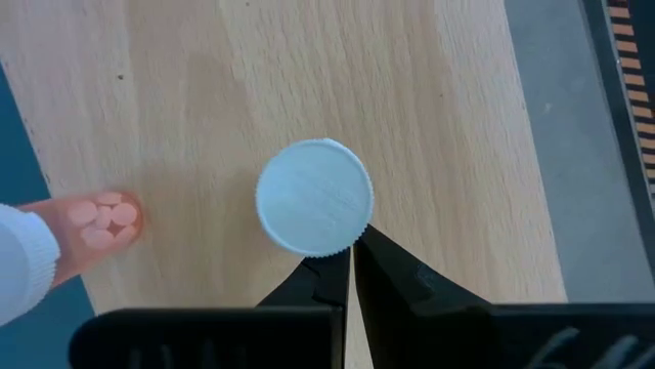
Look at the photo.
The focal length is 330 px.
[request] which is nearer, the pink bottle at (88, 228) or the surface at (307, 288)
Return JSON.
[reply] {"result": "surface at (307, 288)"}
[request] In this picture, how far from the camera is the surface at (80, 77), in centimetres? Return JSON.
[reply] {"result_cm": 12.2}
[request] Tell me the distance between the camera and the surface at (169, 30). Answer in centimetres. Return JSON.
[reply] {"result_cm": 12.4}
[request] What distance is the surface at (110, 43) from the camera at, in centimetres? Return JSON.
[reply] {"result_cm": 12.2}
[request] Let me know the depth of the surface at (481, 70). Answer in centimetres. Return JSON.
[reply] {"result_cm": 14.0}
